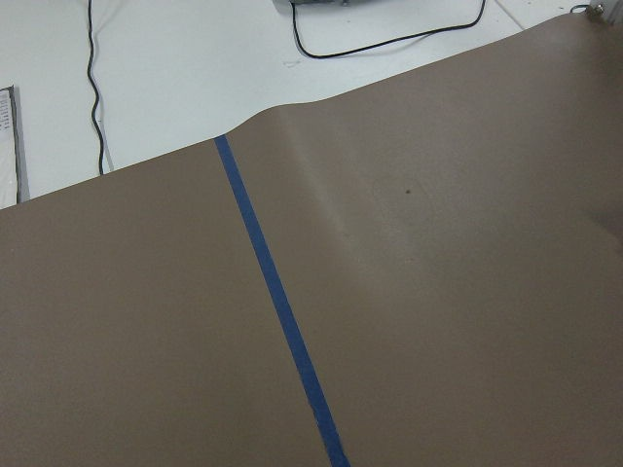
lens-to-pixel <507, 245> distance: 32.2 centimetres.
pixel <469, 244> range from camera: 32.4 centimetres.
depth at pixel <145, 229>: 35.1 centimetres.
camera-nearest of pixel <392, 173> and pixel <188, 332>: Pixel <188, 332>.
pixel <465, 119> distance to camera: 37.9 centimetres.
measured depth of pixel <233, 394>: 28.8 centimetres.
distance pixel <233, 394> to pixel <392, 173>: 20.2 centimetres.
